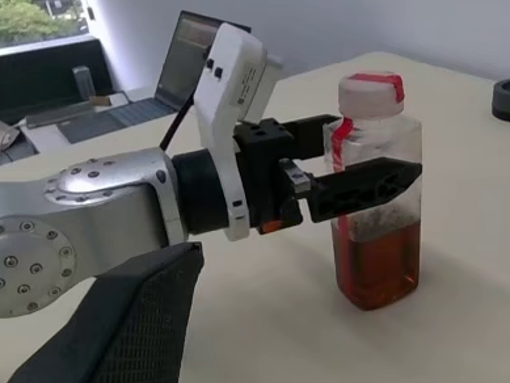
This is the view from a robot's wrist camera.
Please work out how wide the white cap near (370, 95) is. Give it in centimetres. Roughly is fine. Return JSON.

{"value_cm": 4}

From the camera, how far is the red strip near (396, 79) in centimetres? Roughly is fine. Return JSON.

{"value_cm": 30}

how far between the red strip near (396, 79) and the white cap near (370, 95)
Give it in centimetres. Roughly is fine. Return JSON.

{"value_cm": 2}

